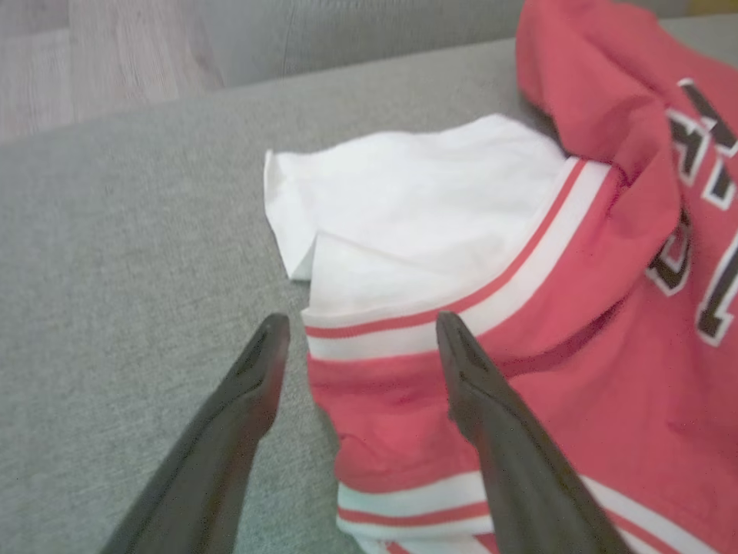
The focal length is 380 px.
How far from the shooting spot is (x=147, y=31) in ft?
2.56

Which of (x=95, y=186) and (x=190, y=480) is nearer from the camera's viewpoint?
(x=190, y=480)

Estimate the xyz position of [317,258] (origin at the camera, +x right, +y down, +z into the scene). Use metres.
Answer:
(-0.018, -0.007, 0.135)

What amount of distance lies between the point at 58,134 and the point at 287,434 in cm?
19.1

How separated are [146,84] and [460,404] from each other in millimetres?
865

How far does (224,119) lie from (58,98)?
73.2cm

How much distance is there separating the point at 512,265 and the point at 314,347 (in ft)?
0.26

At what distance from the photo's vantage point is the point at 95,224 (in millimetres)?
160

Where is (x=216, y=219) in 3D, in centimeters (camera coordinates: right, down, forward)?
(-6.7, -2.5, 16.6)

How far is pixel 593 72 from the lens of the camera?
0.569 ft

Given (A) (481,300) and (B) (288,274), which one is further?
(B) (288,274)

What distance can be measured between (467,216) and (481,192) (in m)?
0.02

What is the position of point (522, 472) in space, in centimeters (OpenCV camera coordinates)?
(2.6, 3.4, 6.3)

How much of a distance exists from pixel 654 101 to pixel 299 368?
184mm

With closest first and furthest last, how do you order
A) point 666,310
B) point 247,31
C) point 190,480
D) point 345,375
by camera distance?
point 190,480 → point 345,375 → point 666,310 → point 247,31

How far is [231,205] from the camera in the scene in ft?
0.56

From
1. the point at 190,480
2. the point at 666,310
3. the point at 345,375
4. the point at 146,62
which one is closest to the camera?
the point at 190,480

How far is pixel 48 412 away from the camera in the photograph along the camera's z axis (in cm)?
12.2

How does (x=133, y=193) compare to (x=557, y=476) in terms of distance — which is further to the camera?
(x=133, y=193)

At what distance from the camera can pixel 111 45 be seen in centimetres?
74.9

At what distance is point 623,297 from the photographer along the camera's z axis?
0.469 ft

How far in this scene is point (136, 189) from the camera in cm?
17.1

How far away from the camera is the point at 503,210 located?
16.3 centimetres
